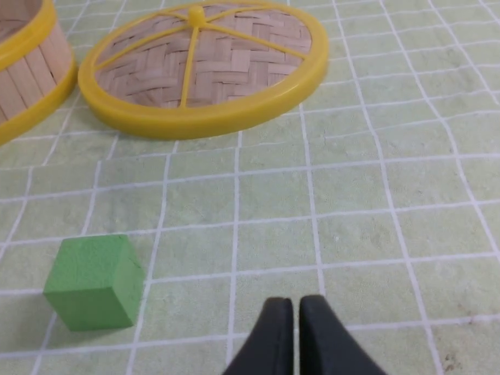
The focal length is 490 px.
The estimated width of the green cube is 5.1 cm.
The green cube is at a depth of 24.0 cm.
